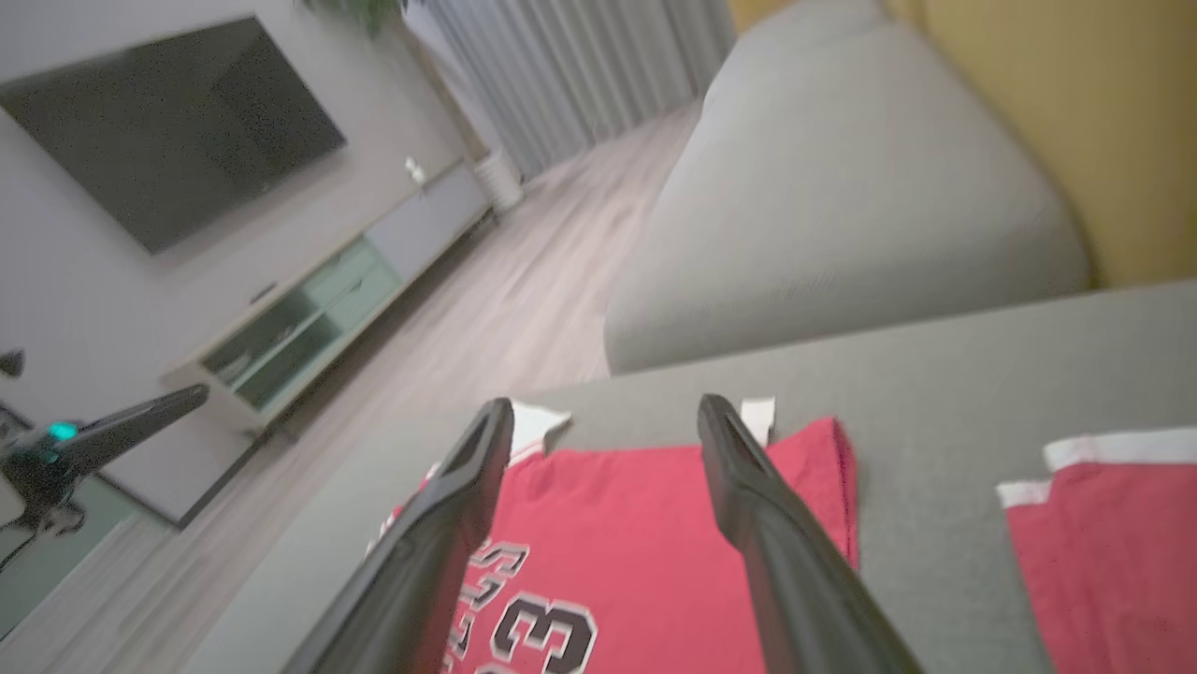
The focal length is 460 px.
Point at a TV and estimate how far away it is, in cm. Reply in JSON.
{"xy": [168, 123], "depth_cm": 191.3}
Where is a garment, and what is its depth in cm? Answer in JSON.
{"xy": [609, 524], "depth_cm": 34.3}
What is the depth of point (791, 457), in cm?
29.8
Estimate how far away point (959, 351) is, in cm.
32.3
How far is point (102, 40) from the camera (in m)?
1.796
